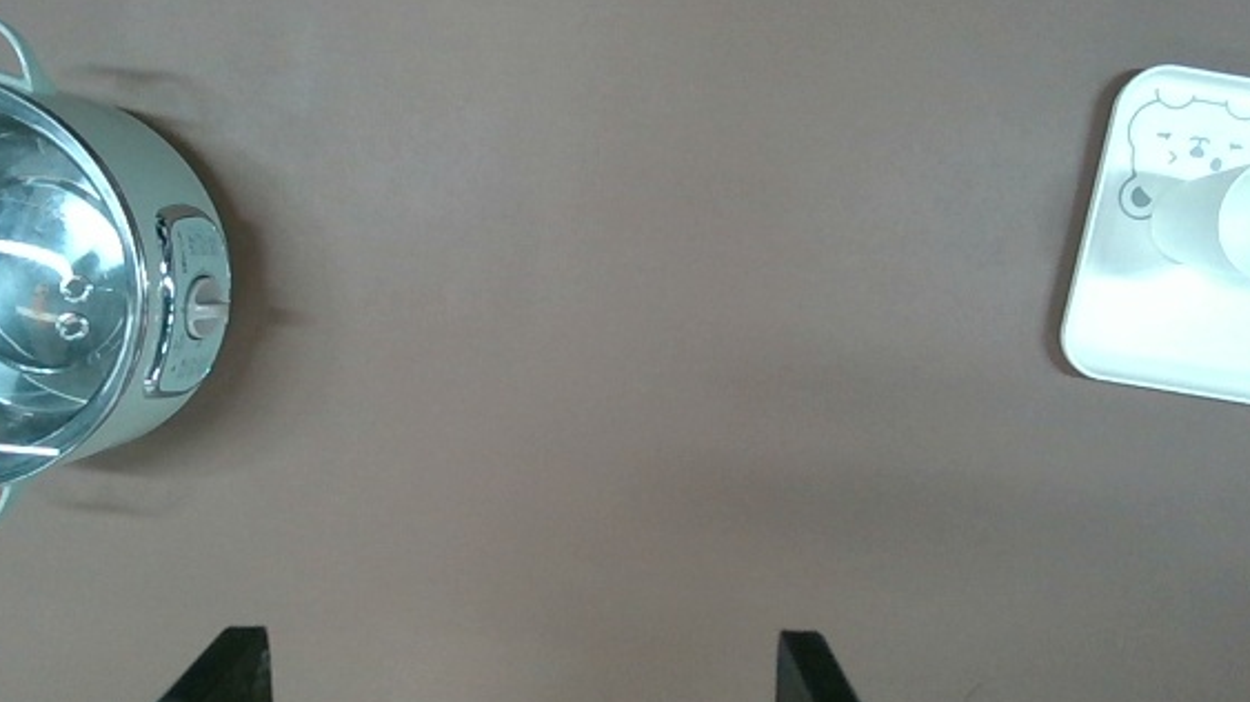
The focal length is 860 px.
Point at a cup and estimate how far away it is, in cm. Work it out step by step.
Location: (1220, 221)
Edge pixels: (1216, 174), (1216, 272)
Size in pixels = 272 - 174 = 98 px
Actual size ~ 6.2 cm
Depth = focal length * actual size / size in pixels = 860 * 6.2 / 98 = 54.4 cm
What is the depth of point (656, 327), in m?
0.624
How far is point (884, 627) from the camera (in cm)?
65.0
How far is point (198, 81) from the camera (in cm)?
60.7
